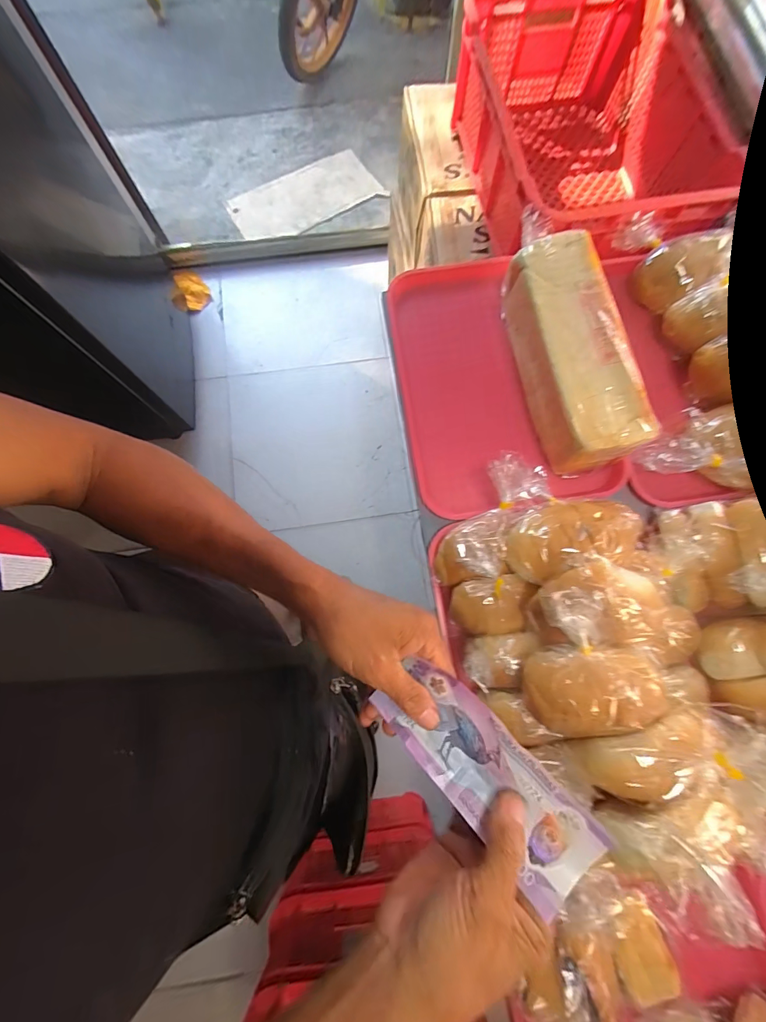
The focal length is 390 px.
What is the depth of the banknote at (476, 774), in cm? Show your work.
Endpoints: (405, 660), (579, 881)
Actual size ≈ 18.9 cm
Size in pixels = √((579 − 405)² + (881 − 660)²) = 281 px
Depth = focal length × actual size ÷ size in pixels = 390 × 18.9 ÷ 281 = 26.2 cm
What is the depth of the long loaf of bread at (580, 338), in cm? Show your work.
Endpoints: (533, 242), (610, 461)
Actual size ≈ 32.2 cm
Size in pixels = √((610 − 533)² + (461 − 242)²) = 232 px
Depth = focal length × actual size ÷ size in pixels = 390 × 32.2 ÷ 232 = 54.1 cm
